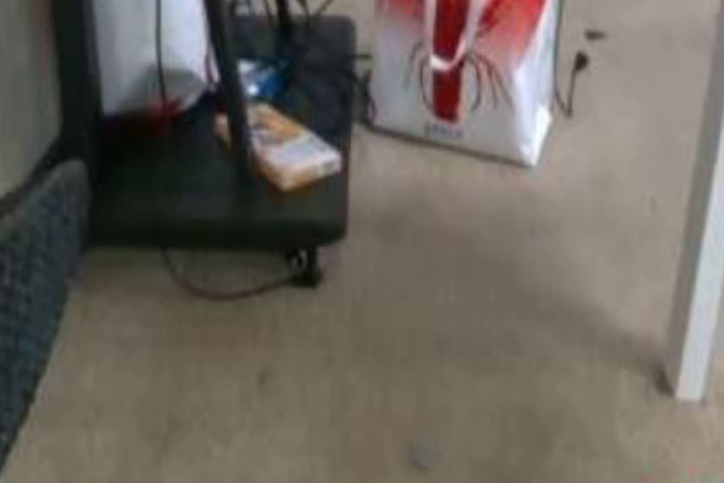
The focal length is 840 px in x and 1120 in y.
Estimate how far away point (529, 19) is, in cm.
126.8
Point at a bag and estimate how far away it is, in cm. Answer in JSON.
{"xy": [468, 16], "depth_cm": 128.8}
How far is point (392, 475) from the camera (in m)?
0.81
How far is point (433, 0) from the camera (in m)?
1.30
